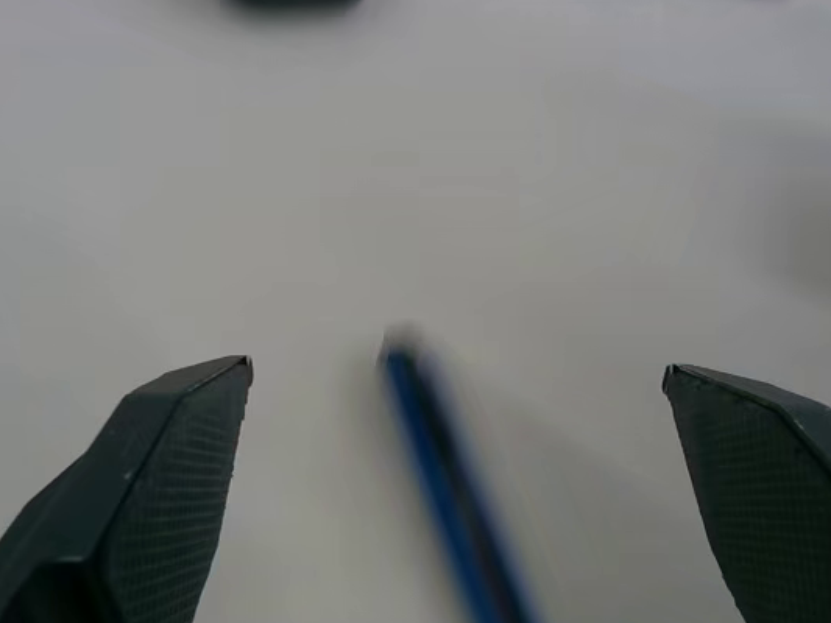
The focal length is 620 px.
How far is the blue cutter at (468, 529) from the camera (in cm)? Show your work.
Actual size ≈ 1.3 cm
Opposite edges: (443, 539), (491, 520)
Apparent size = √((491 − 443)² + (539 − 520)²) = 52 px
Distance from the camera = focal length × actual size / apparent size = 620 × 1.3 / 52 = 15.5 cm
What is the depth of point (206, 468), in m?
0.08
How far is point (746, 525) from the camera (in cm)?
7.9
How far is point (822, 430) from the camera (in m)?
0.07
